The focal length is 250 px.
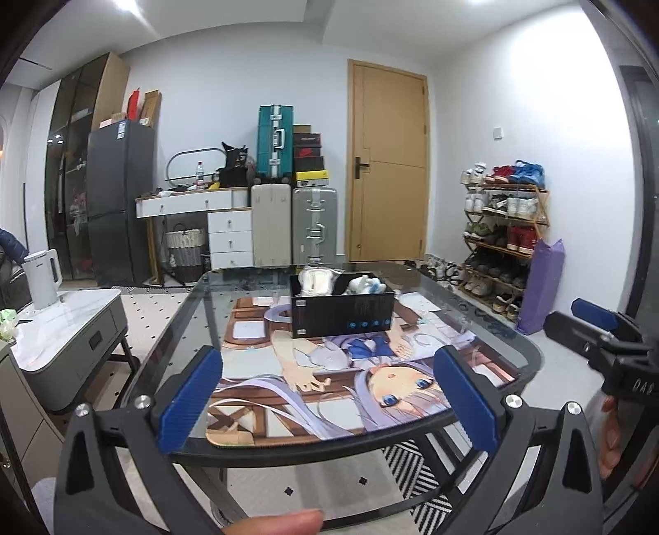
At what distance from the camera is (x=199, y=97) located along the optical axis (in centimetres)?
176.9

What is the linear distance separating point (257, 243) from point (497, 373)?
5.928ft

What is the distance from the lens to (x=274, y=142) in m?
1.70

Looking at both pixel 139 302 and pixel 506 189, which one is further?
pixel 139 302

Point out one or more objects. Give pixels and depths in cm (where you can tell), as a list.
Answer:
- white plush toy (367, 284): 44.4 cm
- grey side cabinet (62, 329)
- white kettle (41, 279)
- shoe rack (502, 234): 143.9 cm
- black box (344, 314): 41.2 cm

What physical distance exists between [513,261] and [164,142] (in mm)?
3164

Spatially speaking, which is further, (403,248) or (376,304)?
(403,248)

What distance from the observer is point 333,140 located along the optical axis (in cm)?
217.6

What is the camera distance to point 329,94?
2017 millimetres

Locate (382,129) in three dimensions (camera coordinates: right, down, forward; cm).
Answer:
(54.5, -145.7, 221.9)

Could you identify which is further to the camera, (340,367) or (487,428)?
(340,367)

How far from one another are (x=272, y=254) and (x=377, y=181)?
4.228 feet

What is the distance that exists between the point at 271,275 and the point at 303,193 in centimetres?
120.9

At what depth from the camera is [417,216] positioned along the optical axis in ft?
8.46

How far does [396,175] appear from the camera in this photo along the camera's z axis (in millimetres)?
2398

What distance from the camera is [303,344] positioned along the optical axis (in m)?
0.39

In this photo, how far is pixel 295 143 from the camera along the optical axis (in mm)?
1855

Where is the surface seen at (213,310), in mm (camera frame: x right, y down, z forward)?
(-246, 80, 500)
